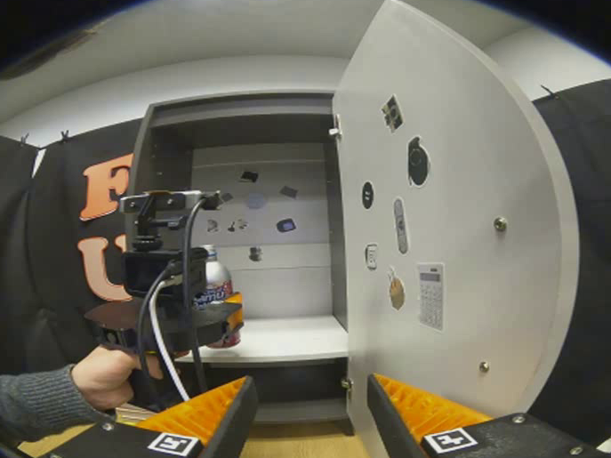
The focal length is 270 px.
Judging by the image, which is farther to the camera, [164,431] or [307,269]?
[307,269]

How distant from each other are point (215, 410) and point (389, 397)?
0.273ft

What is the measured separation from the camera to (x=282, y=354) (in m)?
0.42

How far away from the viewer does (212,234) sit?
70.8cm

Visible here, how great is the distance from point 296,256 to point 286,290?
0.11m

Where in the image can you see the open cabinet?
(261,122)

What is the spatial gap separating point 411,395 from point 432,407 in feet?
0.06

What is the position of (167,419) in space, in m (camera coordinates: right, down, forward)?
(-0.060, 0.085, 0.072)

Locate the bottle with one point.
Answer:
(218,277)

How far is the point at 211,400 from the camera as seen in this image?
0.317 ft

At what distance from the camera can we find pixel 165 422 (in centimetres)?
6.9

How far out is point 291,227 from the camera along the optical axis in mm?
733

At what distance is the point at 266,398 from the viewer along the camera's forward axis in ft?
1.70

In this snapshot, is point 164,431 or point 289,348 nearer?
point 164,431

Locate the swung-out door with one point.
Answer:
(466, 211)

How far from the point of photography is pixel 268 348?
45.9 centimetres

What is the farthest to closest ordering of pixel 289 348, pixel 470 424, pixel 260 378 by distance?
pixel 260 378, pixel 289 348, pixel 470 424

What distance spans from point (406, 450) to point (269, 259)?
67.7 cm

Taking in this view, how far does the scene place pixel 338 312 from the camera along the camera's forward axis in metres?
0.64

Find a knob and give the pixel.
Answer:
(501, 224)

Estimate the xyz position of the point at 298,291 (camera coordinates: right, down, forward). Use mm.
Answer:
(-19, 191, 719)
